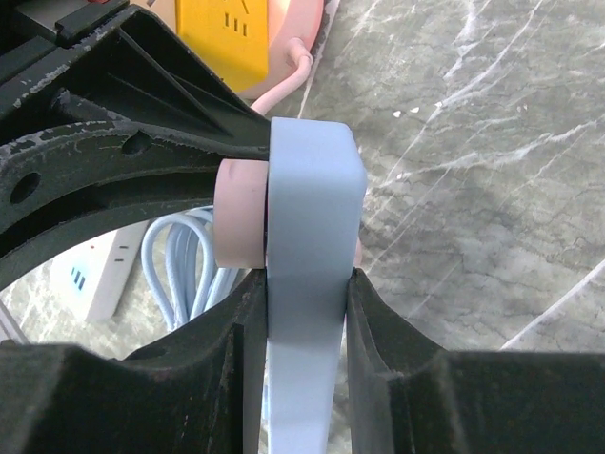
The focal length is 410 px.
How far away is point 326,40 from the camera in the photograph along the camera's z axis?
264 mm

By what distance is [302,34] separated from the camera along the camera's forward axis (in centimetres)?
25.5

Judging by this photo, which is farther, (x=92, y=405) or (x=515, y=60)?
(x=515, y=60)

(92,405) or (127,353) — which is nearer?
(92,405)

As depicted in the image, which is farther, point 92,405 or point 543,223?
point 543,223

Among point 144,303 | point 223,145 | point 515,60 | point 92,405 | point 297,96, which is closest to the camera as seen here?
point 92,405

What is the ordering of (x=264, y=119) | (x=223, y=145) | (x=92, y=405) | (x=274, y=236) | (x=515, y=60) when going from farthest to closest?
(x=515, y=60) → (x=264, y=119) → (x=223, y=145) → (x=274, y=236) → (x=92, y=405)

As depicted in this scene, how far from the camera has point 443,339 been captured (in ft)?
0.672

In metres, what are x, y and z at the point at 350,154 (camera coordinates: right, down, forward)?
(0.014, -0.020, 0.117)

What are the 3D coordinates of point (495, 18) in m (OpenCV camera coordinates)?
(0.097, -0.104, 0.199)

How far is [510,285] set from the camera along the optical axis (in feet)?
0.614

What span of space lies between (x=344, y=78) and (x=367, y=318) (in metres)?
0.194

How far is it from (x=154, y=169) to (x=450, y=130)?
0.492 feet

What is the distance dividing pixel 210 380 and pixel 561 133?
18.3 cm

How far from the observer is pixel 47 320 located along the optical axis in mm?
485

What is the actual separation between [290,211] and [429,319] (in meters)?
0.129

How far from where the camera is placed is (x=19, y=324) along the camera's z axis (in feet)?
1.750

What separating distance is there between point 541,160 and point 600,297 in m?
0.064

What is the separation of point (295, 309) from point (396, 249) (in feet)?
0.346

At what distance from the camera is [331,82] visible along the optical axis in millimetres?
259

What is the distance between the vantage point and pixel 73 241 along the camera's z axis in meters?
0.129

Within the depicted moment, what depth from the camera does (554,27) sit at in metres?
0.182

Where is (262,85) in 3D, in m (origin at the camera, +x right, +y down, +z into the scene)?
(-0.025, -0.089, 0.260)
